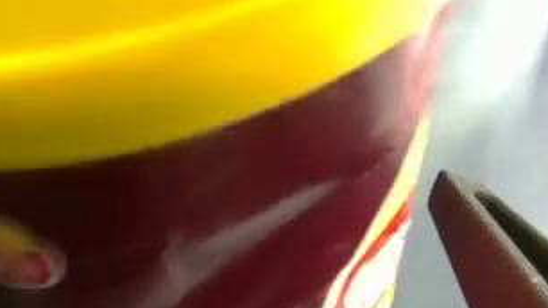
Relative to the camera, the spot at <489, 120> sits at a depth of 34.0 centimeters.
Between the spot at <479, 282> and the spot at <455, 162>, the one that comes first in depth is the spot at <479, 282>.
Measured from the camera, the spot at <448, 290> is 26.1 centimeters away.
